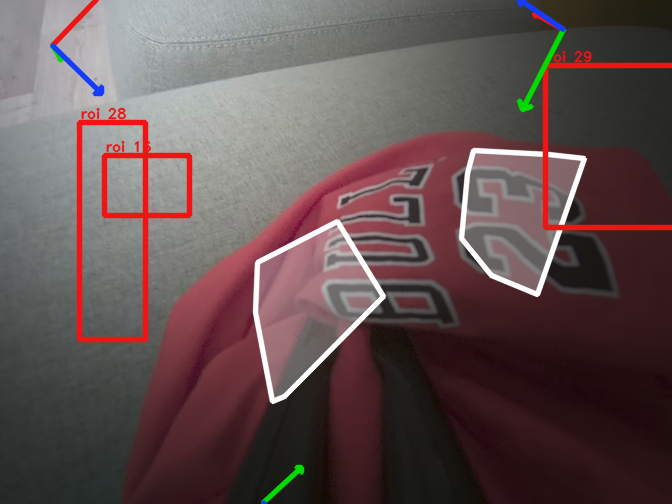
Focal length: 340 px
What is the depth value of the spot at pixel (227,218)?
13.8 cm from the camera.
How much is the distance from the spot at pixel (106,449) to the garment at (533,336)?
I get 11.1 cm.
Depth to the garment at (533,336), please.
Looks like 6.5 cm.
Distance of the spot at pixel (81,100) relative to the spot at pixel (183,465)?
Just about 100.4 cm.
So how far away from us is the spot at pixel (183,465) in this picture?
The depth is 7.4 cm.
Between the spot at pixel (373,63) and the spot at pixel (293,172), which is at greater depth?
My answer is the spot at pixel (373,63).
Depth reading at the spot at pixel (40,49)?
Estimated at 93.8 cm.
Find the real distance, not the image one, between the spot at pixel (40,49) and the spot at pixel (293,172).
Around 122.1 cm, point to point.
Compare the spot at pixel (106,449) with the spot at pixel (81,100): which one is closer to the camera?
the spot at pixel (106,449)
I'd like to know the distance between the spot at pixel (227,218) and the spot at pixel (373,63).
About 17.0 cm apart.
